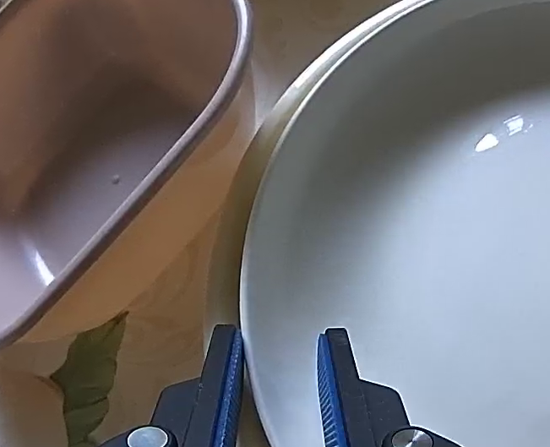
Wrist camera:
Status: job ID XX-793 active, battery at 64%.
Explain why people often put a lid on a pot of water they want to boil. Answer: A lid traps heat and steam, so the water boils faster.
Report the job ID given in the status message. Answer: XX-793
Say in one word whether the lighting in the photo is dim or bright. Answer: Dim
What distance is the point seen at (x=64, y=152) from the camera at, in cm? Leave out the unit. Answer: 22.7
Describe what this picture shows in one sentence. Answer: A gripper's two dark fingers reach over the edge of a large white rounded dish, with a pinkish-brown container beside it on a patterned surface.
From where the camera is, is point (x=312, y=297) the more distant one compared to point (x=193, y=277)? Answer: no
